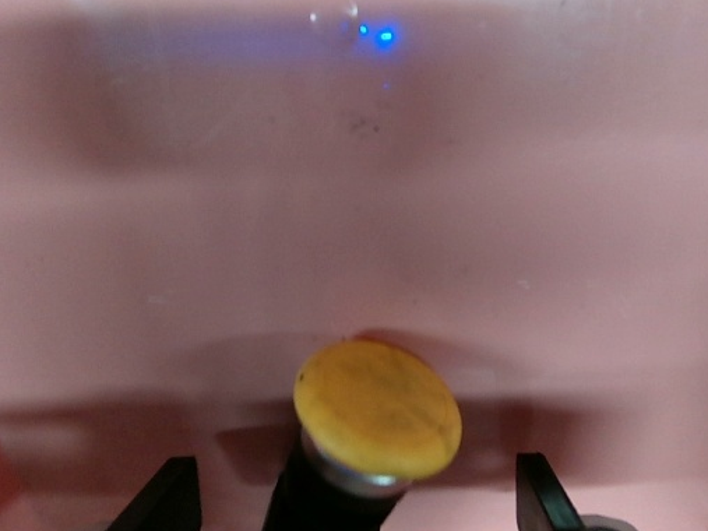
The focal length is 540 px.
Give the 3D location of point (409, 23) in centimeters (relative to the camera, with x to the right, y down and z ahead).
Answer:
(1.1, -4.7, 10.5)

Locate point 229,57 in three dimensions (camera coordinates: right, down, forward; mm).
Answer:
(-25, -42, 113)

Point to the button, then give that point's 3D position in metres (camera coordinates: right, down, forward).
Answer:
[376,418], at (0.005, 0.032, 0.113)

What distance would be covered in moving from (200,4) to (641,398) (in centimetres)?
13.9

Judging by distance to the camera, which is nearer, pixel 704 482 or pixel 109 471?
pixel 704 482

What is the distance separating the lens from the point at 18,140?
0.126 m

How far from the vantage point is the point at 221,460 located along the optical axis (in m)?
0.161

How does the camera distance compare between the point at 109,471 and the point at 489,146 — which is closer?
the point at 489,146

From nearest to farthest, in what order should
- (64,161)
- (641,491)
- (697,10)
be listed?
(697,10) < (64,161) < (641,491)

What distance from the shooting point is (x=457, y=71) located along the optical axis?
108 millimetres

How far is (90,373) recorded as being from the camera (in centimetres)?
15.2

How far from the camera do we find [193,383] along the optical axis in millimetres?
150

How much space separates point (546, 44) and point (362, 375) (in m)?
0.079

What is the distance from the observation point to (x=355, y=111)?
0.114m

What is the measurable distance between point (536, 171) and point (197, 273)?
3.28 inches

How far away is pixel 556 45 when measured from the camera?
0.104 metres

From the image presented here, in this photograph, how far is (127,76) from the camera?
11.7cm

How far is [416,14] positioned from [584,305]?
76mm
